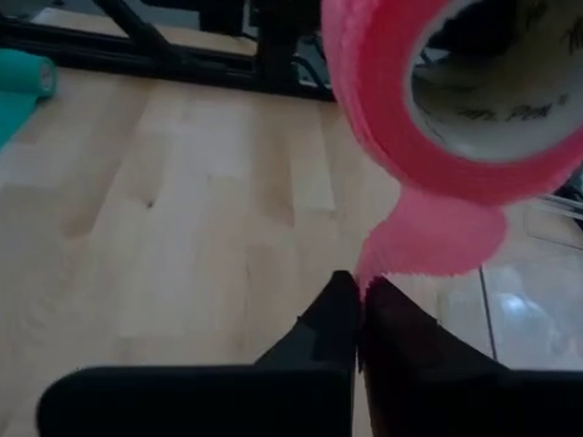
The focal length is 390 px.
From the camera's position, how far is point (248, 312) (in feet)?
0.986

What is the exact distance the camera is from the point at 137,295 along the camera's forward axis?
298mm

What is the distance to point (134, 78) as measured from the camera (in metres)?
0.519

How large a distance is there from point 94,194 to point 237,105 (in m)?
0.221

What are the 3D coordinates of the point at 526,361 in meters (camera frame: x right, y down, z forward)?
(0.190, 0.116, 0.304)

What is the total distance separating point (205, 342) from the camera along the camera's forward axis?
279mm

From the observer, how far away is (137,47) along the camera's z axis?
522 millimetres

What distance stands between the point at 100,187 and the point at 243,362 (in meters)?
0.216

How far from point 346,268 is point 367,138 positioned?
0.291m

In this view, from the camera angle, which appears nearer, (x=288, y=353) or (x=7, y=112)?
(x=288, y=353)

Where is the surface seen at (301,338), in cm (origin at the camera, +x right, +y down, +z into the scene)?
(0.2, 2.0, 6.6)

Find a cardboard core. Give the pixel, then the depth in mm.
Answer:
[507, 73], 79 mm

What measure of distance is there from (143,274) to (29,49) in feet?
1.249

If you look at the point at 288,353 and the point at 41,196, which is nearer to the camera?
the point at 288,353

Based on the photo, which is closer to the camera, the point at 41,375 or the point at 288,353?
the point at 288,353

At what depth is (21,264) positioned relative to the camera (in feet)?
0.997

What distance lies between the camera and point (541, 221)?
0.438m

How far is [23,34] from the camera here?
0.523m
